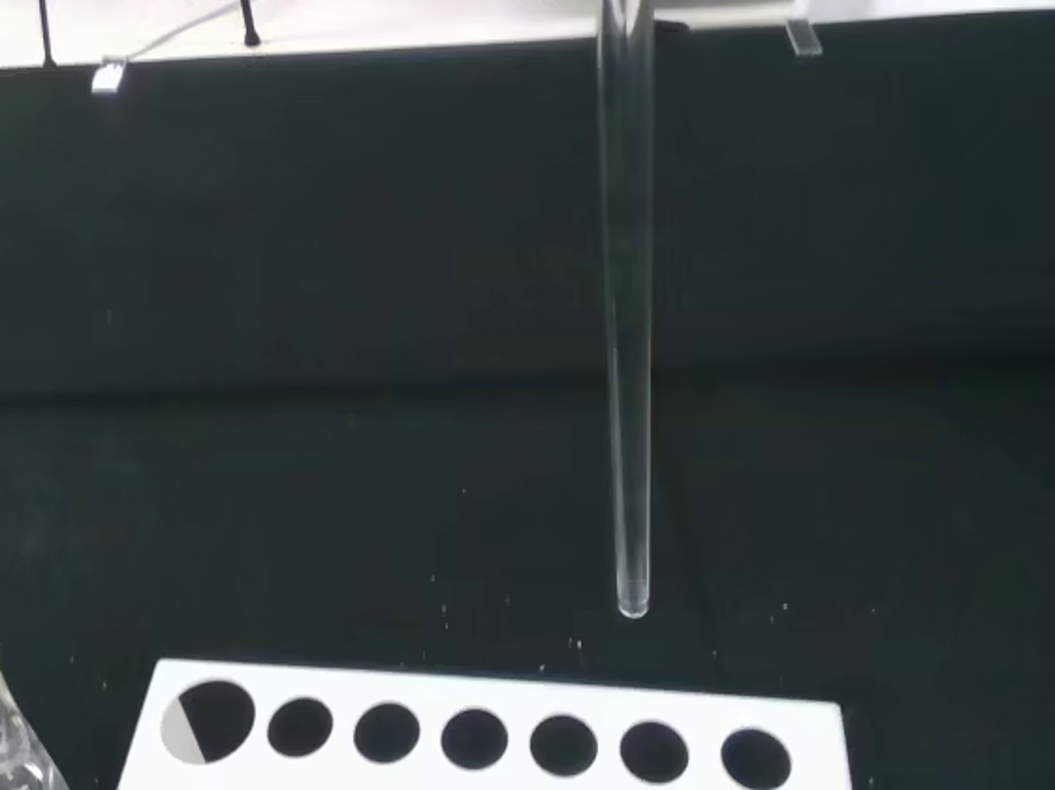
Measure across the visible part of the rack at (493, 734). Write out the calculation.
Actual size ≈ 23.0 cm
Edge pixels: (138, 725), (841, 725)
Apparent size = 841 - 138 = 703 px
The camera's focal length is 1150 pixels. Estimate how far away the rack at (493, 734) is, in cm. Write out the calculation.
Depth = focal length · actual size / apparent size = 1150 · 23.0 / 703 = 37.6 cm
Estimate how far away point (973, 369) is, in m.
0.599
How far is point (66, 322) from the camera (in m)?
0.641
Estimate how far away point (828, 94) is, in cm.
78.2
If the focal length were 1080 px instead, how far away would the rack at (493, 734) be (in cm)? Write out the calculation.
Depth = focal length · actual size / apparent size = 1080 · 23.0 / 703 = 35.3 cm
